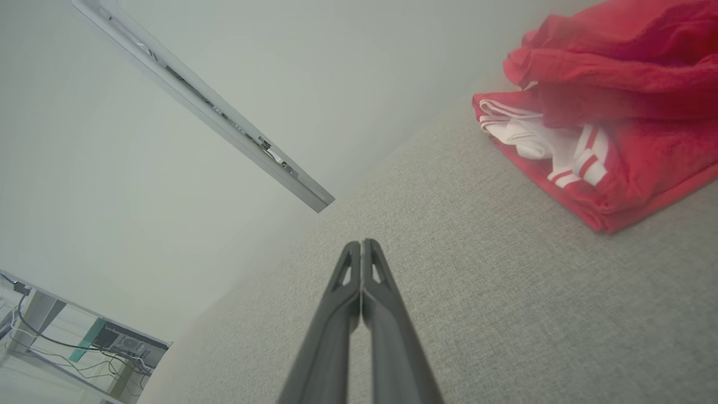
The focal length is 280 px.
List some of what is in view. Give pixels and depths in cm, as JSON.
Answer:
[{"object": "garment", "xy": [613, 127], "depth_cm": 16.3}]

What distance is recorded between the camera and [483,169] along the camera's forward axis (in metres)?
0.242

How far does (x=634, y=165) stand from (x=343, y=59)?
0.555m

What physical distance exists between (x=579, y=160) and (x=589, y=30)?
7.5cm

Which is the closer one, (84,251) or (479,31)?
(479,31)

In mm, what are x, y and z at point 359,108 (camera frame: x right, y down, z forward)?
(5, -215, 648)

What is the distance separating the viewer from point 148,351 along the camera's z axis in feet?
4.421

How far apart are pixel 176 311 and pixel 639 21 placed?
4.266ft

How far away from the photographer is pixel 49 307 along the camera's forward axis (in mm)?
1003

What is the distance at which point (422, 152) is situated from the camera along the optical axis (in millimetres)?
343

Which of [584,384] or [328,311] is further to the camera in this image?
[584,384]

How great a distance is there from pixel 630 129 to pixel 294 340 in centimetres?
31.1

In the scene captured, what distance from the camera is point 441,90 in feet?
2.065

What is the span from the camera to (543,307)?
14.7cm

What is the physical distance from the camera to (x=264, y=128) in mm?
668

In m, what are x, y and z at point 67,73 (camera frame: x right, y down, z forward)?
(-0.630, -0.276, 0.566)

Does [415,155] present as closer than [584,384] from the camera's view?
No

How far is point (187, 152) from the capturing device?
68.3cm
